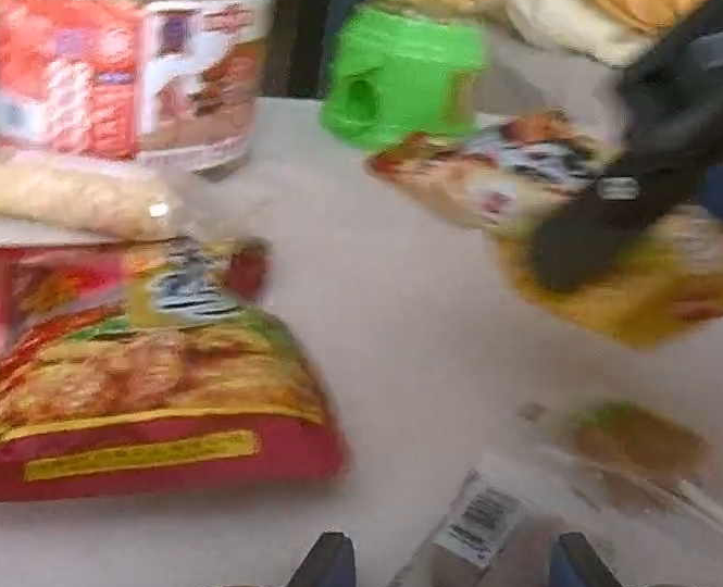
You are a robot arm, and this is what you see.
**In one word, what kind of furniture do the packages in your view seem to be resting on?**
Table

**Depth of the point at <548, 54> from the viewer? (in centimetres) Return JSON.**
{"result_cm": 110.1}

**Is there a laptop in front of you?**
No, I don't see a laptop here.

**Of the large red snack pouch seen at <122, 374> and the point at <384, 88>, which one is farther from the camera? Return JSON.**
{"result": "point at <384, 88>"}

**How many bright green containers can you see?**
I can see one bright green container.

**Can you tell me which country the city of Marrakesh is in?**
Marrakesh is in Morocco.

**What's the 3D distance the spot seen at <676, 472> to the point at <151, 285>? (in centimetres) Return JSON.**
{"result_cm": 15.6}

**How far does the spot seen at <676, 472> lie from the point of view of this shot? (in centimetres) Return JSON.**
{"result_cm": 20.8}

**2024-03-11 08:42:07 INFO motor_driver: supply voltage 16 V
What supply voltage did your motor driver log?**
The motor driver logged a supply voltage of 16 V.

